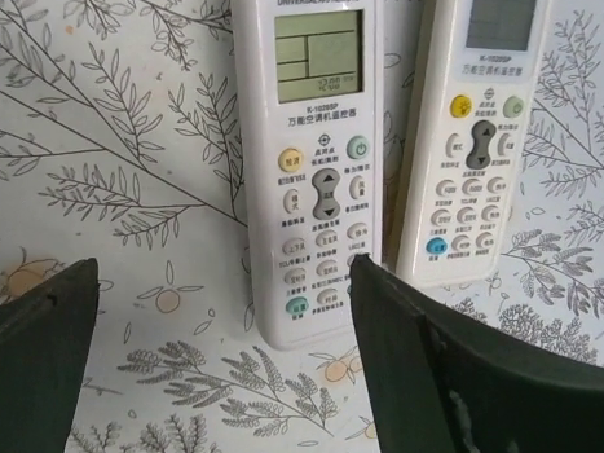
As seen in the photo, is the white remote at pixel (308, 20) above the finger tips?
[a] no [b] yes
b
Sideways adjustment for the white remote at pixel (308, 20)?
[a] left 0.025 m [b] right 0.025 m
b
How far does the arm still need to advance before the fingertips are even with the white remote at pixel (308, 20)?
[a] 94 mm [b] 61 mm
b
